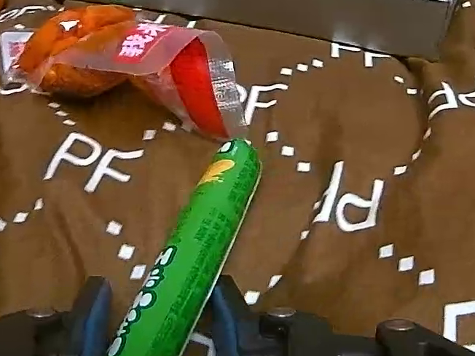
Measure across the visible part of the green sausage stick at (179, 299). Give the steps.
Real size ≈ 1.6 cm
Endpoints: (145, 281), (201, 310)
Size in pixels = √((201 - 145)² + (310 - 281)²) = 63 px
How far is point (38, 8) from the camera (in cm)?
29.9
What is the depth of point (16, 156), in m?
0.21
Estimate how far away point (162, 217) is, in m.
0.17
